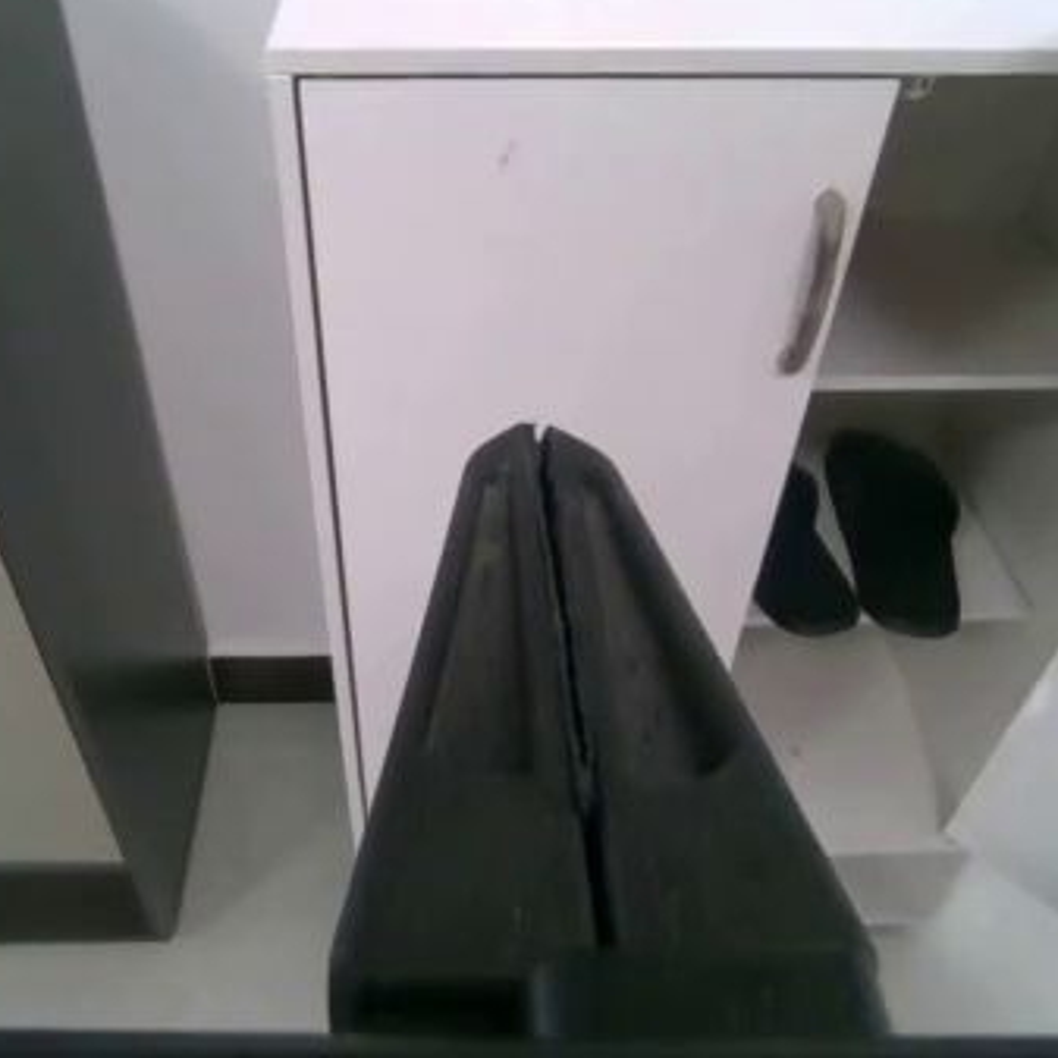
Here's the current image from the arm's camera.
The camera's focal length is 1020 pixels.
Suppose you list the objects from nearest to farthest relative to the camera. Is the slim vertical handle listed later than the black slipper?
No
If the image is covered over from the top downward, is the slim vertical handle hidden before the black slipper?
Yes
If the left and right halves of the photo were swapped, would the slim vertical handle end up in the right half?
No
